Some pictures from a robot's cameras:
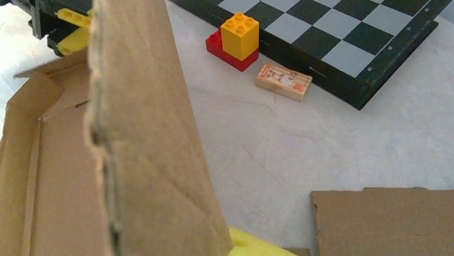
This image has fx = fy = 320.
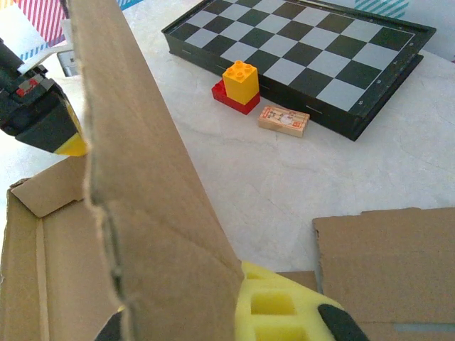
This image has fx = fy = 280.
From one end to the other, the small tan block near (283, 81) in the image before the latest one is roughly 0.061 metres.
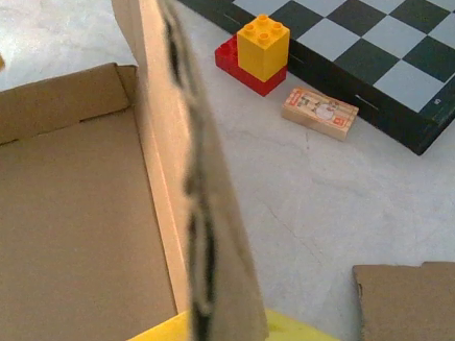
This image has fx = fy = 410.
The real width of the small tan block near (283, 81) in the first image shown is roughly 0.031 metres.
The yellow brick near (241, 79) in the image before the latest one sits 0.343 metres from the camera.
